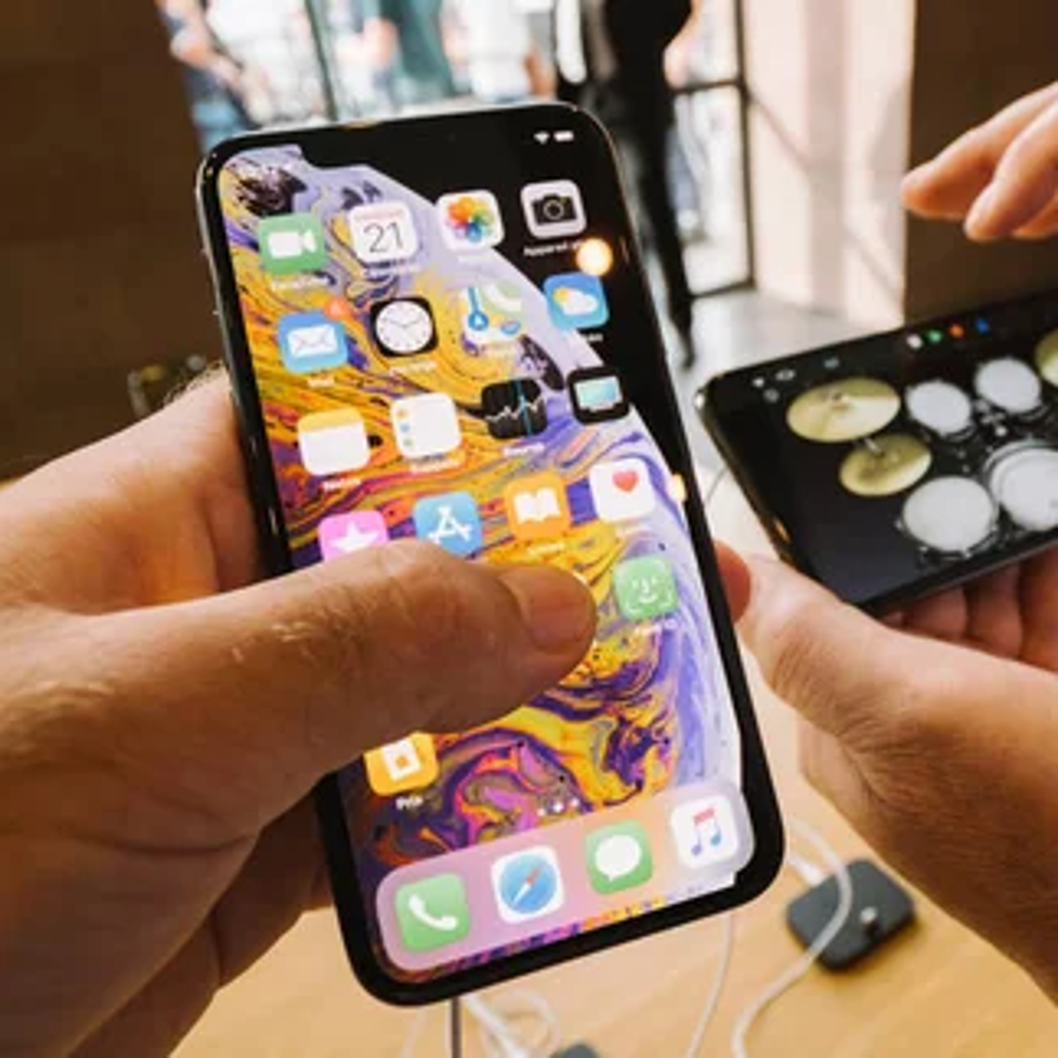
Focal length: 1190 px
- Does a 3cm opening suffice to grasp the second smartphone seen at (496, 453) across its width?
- no
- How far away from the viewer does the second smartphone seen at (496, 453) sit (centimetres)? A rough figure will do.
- 22cm
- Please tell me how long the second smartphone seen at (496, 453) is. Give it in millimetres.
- 150mm
